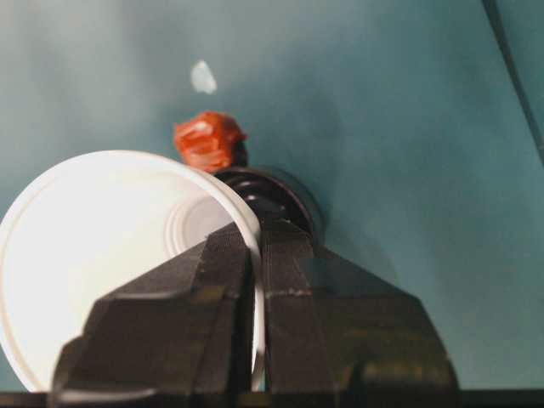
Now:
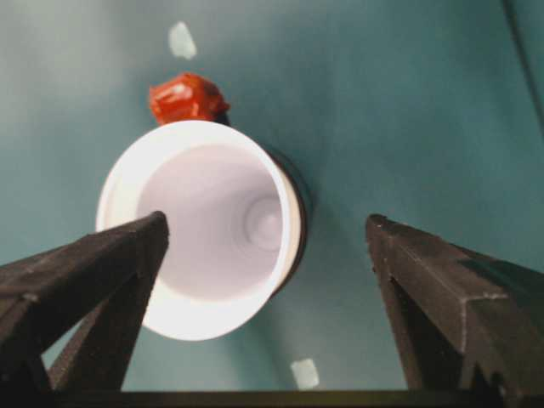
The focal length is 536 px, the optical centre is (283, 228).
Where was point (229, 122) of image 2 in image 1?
[246, 151]
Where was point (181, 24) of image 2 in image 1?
[202, 62]
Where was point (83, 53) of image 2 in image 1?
[114, 92]
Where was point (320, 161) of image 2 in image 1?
[330, 181]
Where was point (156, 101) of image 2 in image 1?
[181, 137]
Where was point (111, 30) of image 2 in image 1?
[139, 69]
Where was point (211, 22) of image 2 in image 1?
[227, 59]
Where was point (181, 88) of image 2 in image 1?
[202, 126]
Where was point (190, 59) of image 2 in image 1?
[211, 93]
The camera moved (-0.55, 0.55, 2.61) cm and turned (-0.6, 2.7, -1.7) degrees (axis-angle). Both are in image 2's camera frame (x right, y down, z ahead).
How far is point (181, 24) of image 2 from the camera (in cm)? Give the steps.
Match in image 1: (202, 62)
Lens distortion: small
Corrected for the turn = (202, 62) rotated by (0.6, -2.7, 1.7) degrees = (181, 52)
Disparity in y = 52 − 24 = 28 px
Pixels from centre = 52 − 228 = -176 px
Depth = (focal length × move down − pixels from centre × move ahead) / disparity = (536 × 0.55 − (-176) × 2.61) / 28 = (294.8 − (-459.36)) / 28 = 754.16 / 28 = 26.9 cm
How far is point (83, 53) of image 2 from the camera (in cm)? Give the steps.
Match in image 1: (114, 92)
Lens distortion: small
Corrected for the turn = (114, 92) rotated by (0.6, -2.7, 1.7) degrees = (90, 78)
Disparity in y = 78 − 53 = 25 px
Pixels from centre = 78 − 228 = -150 px
Depth = (focal length × move down − pixels from centre × move ahead) / disparity = (536 × 0.55 − (-150) × 2.61) / 25 = (294.8 − (-391.5)) / 25 = 686.3 / 25 = 27.5 cm
